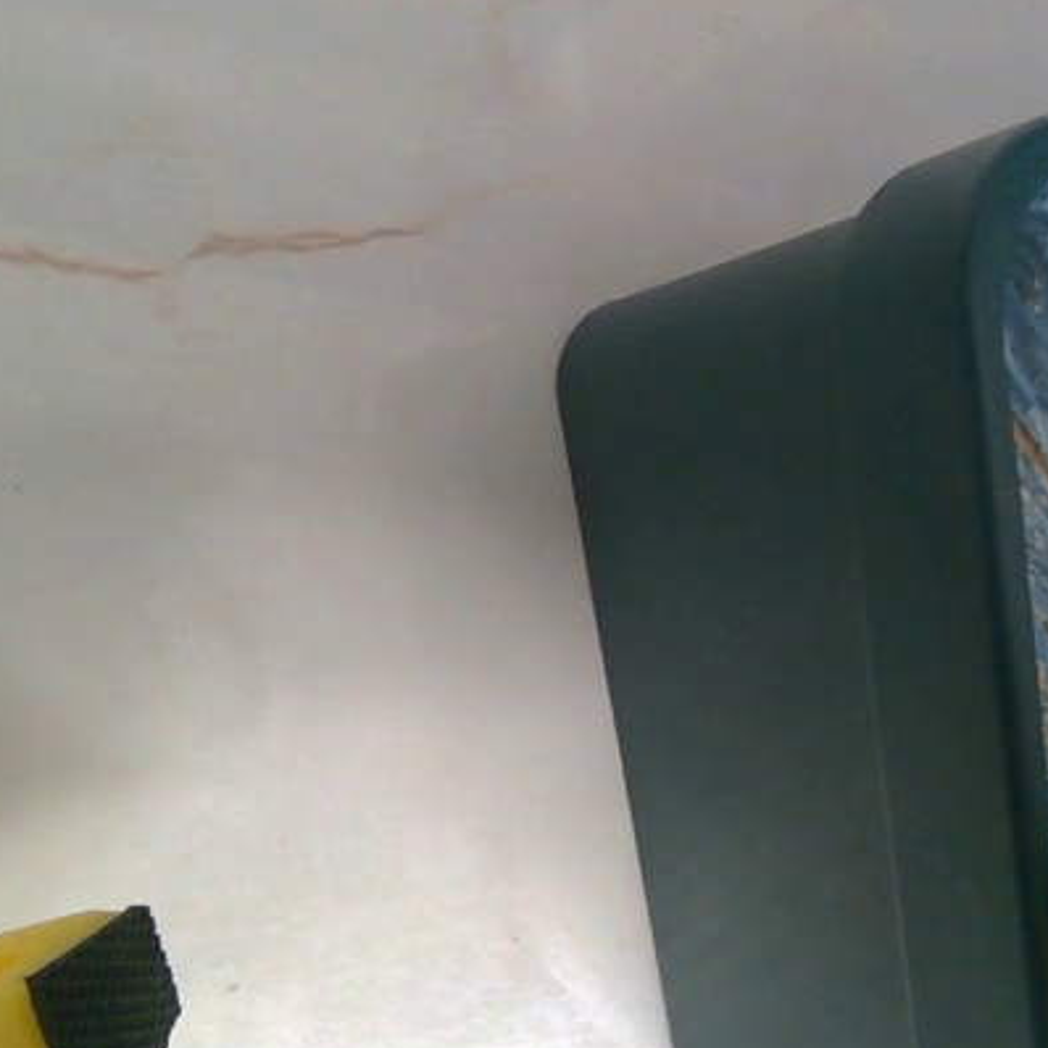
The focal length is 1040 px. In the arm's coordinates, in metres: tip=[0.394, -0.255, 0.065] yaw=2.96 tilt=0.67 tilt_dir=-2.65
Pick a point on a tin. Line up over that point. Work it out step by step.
Tin: pixel (841, 741)
Going straight down, the gripper lands at: (471, 828)
Offset right in the image ≈ 0.017 m
Offset up in the image ≈ 0.019 m
Image right, in the arm's axes = (cos(yaw), sin(yaw)) = (cos(2.96), sin(2.96)) = (-0.984, 0.181)
Image up, in the arm's axes = (-sin(yaw), cos(yaw)) = (-0.181, -0.984)
Move = offset right * image right + offset up * image up = 0.017 * (-0.984, 0.181) + 0.019 * (-0.181, -0.984) = (-0.020, -0.016) m
New position = tip + move = (0.394, -0.255) + (-0.020, -0.016) = (0.374, -0.271) m
Distance to move = sqrt((-0.020)^2 + (-0.016)^2) = 0.026 m
Lined up to begin with (within 0.02 m)? 0.026 >= 0.02, so no
